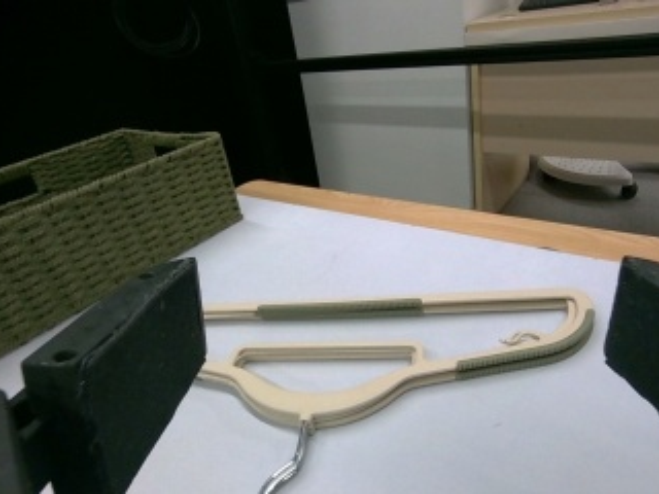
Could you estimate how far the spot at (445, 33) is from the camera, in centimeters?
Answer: Approximately 138.3 centimeters.
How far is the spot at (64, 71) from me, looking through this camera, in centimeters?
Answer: Approximately 106.6 centimeters.
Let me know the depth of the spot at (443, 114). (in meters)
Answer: Approximately 1.529 meters.
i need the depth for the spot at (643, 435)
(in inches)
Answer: Approximately 9.8 inches.
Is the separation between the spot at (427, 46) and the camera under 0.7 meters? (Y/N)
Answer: N.
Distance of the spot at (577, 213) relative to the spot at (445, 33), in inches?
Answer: Approximately 33.4 inches.
